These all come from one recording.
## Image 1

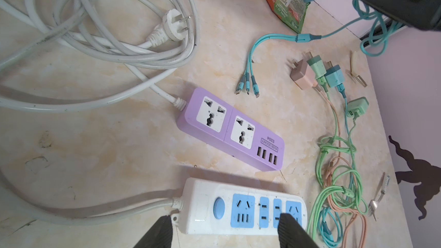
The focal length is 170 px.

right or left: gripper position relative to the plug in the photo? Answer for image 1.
Left.
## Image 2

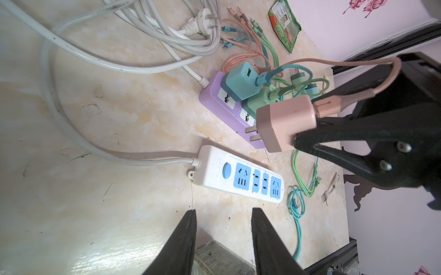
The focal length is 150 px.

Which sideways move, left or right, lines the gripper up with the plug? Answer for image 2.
Right.
